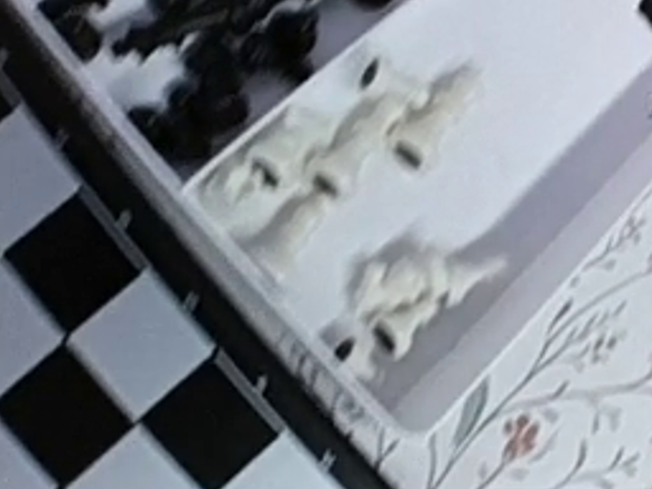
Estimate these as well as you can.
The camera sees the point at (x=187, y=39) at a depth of 27.8 cm.
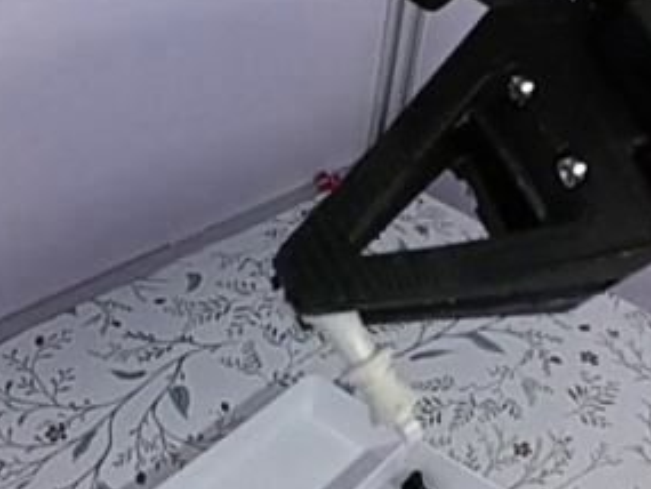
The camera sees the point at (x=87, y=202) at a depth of 60.7 cm.
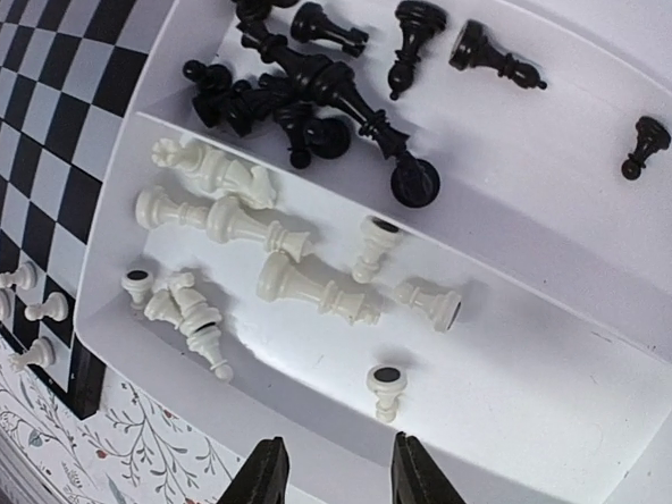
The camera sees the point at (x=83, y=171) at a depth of 16.0 cm.
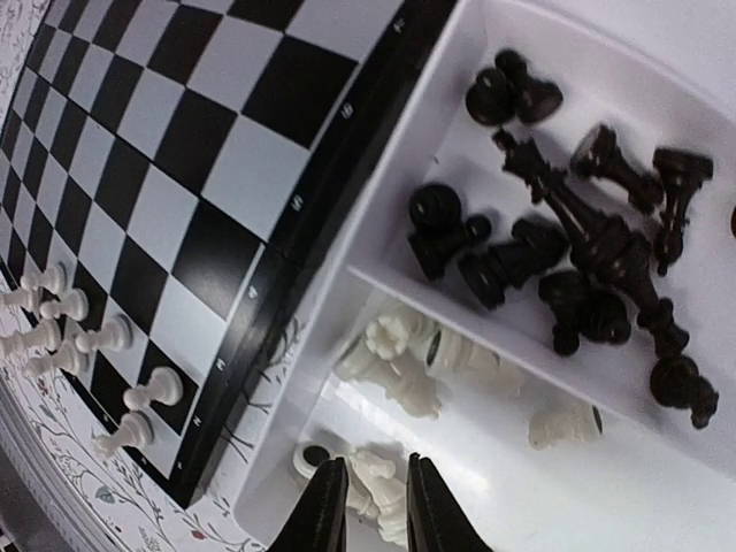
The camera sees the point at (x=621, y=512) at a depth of 10.6 cm.
